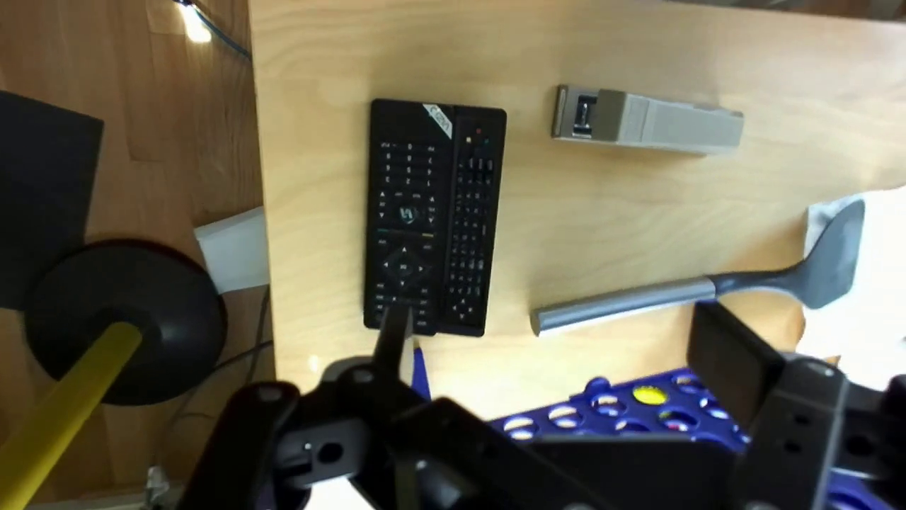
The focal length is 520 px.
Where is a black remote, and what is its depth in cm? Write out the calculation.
Position in the image: (435, 151)
Edge pixels: (419, 333), (439, 105)
Span in pixels = sqrt((439 - 419)^2 + (333 - 105)^2) = 229 px
Real span ≈ 15.5 cm
Depth = focal length * real span / span in pixels = 520 * 15.5 / 229 = 35.2 cm
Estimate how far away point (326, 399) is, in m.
0.114
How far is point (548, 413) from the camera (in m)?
0.373
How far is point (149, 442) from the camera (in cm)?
115.6
